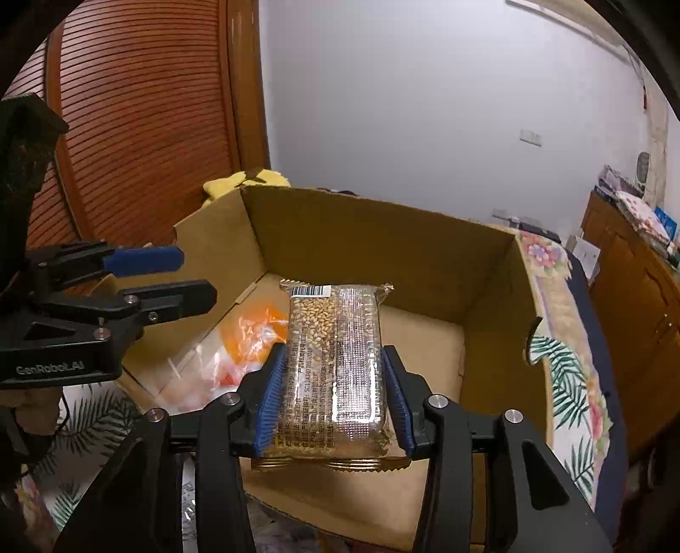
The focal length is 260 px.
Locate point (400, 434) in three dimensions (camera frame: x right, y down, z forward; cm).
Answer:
(2.2, 5.0, 7.4)

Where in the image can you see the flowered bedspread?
(565,370)

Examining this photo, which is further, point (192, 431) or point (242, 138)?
point (242, 138)

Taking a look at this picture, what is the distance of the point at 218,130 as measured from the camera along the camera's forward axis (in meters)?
0.841

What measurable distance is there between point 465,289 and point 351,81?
177.9 cm

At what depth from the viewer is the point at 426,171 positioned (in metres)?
1.630

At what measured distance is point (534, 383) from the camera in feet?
0.318

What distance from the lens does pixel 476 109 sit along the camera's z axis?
1.206 meters

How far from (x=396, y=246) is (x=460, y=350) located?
0.128m

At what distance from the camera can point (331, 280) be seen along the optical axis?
31.3 cm

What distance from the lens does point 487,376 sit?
16.4 cm

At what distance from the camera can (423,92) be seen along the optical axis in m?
1.277

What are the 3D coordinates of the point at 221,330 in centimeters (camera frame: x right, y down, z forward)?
(-12.7, 5.5, 27.5)

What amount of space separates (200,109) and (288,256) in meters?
0.843

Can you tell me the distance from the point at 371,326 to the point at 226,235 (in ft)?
0.748

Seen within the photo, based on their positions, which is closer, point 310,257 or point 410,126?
point 310,257

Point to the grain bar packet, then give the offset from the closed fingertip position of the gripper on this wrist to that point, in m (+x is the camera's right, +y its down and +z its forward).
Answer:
[336, 370], offset (0.000, 0.000, -0.025)

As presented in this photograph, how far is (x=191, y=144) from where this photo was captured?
75.1 centimetres

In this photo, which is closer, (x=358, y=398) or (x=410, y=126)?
(x=358, y=398)
